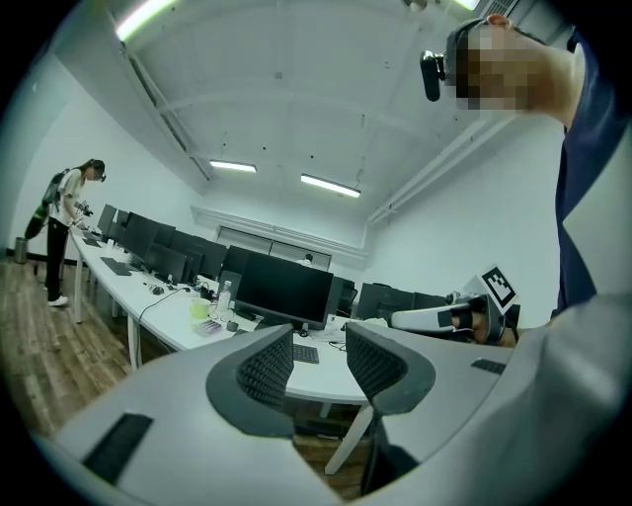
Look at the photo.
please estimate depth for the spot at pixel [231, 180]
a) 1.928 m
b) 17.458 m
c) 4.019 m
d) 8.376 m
c
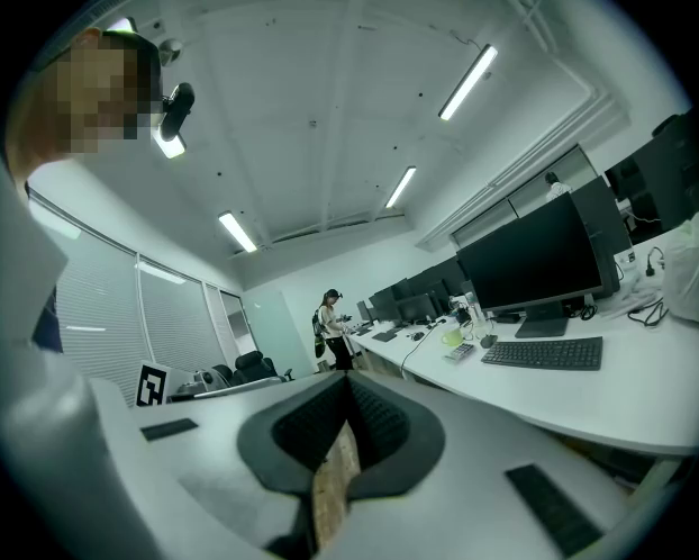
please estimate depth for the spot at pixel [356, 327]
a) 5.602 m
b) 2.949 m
b
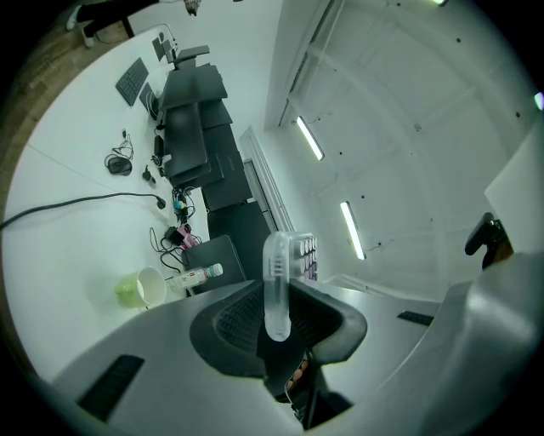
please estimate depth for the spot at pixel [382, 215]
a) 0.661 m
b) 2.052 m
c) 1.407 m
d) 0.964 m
b
